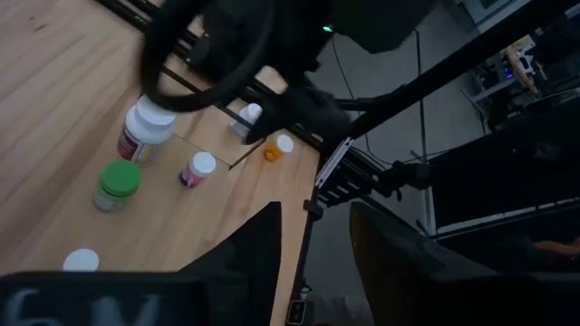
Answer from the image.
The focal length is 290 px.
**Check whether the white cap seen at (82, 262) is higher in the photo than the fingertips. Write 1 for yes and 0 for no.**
0

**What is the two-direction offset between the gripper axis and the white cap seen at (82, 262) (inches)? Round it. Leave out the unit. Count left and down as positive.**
(10, 7)

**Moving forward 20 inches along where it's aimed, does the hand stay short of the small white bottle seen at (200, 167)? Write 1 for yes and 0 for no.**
0

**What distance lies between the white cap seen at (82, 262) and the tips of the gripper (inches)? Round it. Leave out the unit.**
14

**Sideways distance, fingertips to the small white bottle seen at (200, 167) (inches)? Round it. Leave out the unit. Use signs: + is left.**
6

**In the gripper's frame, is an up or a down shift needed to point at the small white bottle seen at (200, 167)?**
down

